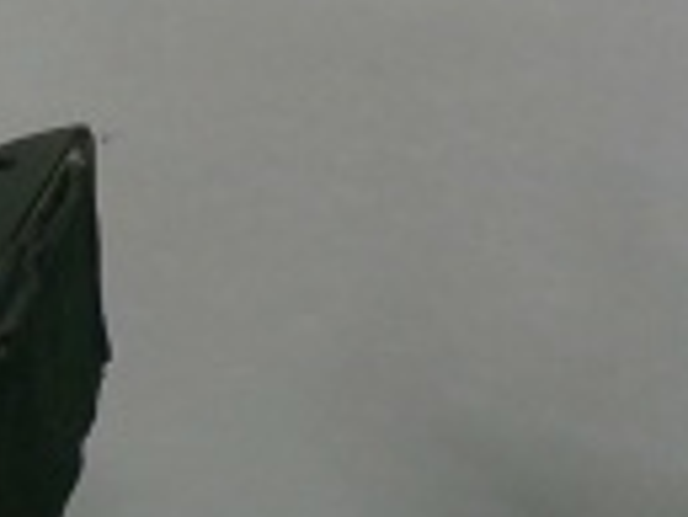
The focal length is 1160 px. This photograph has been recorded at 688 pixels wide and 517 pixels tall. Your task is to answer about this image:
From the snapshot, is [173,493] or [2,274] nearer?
[2,274]

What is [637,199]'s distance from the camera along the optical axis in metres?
0.155

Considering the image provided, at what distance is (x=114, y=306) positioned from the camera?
0.146 m

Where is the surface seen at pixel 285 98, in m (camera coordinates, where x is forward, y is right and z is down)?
(0.162, -0.008, -0.023)

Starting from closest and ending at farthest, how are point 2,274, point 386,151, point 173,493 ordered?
point 2,274
point 173,493
point 386,151

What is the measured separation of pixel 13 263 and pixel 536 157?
94mm

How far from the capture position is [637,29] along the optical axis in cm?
16.9

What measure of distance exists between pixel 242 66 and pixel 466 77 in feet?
0.106

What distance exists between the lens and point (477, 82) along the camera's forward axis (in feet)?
0.539

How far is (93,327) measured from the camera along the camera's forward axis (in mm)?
94

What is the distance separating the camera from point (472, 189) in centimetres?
15.5

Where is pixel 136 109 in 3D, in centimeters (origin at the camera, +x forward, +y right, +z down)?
(16.1, -2.9, -2.1)

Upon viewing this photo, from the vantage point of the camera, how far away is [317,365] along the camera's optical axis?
0.143m

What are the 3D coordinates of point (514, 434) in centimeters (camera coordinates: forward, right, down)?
(13.9, 2.0, 2.0)

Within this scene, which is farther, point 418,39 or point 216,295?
point 418,39

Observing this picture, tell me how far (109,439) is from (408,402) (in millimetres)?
35

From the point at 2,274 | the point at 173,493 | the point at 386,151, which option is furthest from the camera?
the point at 386,151

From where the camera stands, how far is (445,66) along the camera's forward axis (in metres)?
0.166

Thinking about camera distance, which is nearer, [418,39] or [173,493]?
[173,493]

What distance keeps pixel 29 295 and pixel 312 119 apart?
3.40 inches

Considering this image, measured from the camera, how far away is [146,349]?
14.4 cm

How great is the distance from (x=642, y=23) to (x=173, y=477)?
0.308 feet
